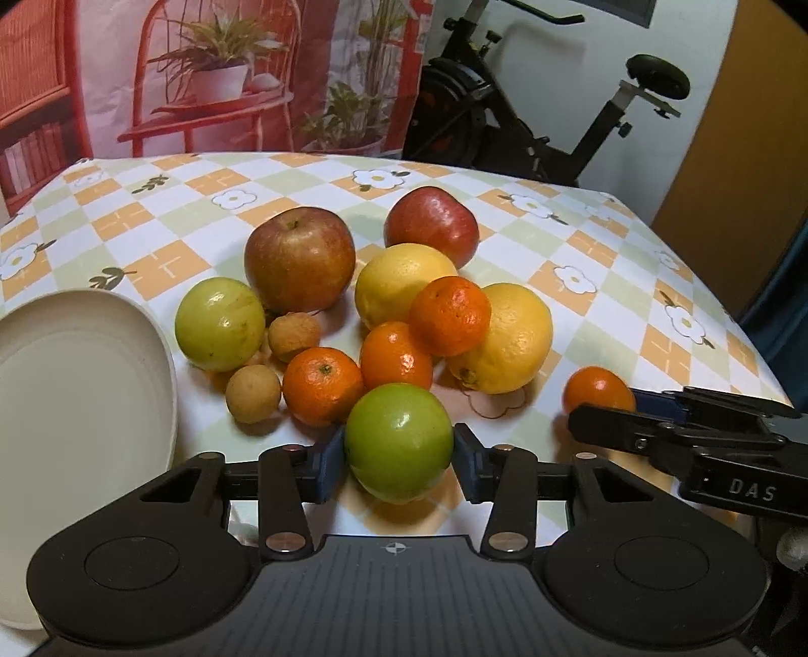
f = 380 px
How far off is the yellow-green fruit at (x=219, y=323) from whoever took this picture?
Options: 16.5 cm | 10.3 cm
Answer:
16.5 cm
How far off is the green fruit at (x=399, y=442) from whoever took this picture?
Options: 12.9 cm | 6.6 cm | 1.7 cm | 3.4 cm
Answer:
12.9 cm
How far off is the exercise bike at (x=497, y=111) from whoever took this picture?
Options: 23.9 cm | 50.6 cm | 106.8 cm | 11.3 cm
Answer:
106.8 cm
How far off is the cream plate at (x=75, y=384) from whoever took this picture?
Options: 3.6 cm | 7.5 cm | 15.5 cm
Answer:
15.5 cm
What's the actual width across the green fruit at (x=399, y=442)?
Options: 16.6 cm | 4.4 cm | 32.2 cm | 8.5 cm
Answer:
4.4 cm
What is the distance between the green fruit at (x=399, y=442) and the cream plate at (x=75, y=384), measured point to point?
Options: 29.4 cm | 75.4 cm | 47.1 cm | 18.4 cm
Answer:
18.4 cm
